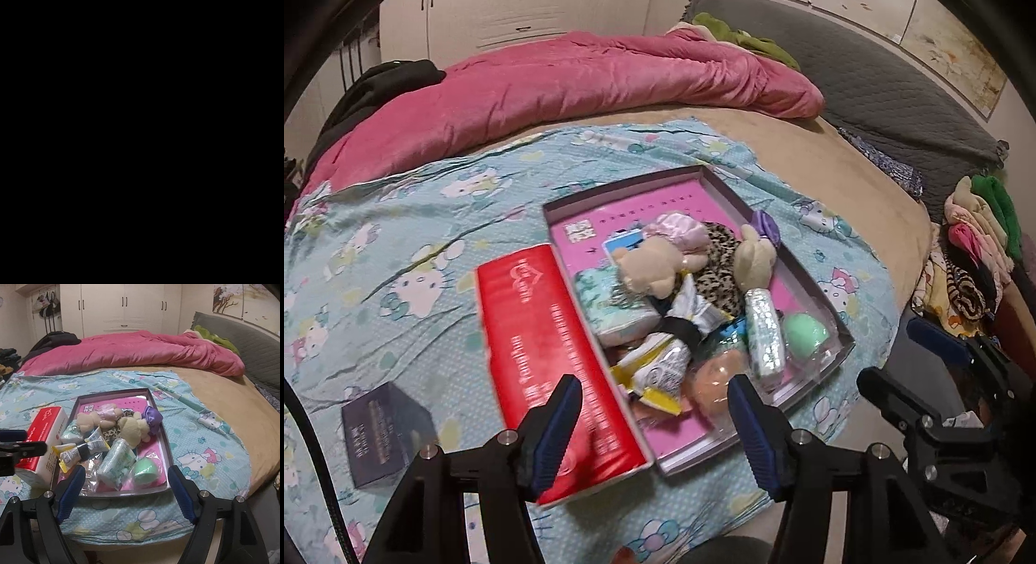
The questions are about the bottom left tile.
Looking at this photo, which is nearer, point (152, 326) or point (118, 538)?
point (118, 538)

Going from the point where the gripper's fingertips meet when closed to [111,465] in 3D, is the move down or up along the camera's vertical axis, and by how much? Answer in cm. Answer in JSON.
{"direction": "down", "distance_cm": 2.1}

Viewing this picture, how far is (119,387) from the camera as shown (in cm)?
47.7

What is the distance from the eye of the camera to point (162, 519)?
0.190m

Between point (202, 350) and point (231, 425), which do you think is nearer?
point (231, 425)

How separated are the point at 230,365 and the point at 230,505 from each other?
3.107ft

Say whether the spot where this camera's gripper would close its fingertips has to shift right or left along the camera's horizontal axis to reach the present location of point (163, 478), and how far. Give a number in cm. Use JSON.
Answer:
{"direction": "right", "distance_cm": 5.3}

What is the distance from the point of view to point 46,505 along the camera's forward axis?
0.187 ft

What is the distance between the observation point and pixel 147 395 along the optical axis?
1.326 feet

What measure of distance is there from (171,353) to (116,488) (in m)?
0.715

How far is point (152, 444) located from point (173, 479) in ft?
0.583

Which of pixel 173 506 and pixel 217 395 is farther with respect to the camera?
pixel 217 395

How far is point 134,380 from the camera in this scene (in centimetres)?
50.5

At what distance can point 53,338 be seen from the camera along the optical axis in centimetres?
80.9

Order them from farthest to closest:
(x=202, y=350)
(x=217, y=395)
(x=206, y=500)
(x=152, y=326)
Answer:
1. (x=152, y=326)
2. (x=202, y=350)
3. (x=217, y=395)
4. (x=206, y=500)

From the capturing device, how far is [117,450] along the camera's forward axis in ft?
0.704

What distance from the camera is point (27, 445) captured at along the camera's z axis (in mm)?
106

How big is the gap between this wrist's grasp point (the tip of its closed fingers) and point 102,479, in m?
0.092

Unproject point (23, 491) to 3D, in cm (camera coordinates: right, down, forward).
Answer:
(-26.4, 15.1, 18.4)

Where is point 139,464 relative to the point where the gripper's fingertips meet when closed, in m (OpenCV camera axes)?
(0.010, 0.023, 0.089)

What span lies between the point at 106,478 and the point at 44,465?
11.5 centimetres

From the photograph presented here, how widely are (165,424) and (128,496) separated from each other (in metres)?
0.220

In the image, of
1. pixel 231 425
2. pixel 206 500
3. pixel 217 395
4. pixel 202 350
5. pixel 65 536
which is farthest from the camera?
pixel 202 350

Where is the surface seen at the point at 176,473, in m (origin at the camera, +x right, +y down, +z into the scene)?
(0.032, 0.042, 0.106)

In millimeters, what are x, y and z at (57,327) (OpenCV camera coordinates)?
(-1802, -2298, 2013)

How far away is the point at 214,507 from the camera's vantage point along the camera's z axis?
0.064m

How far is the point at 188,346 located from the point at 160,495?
0.857 metres
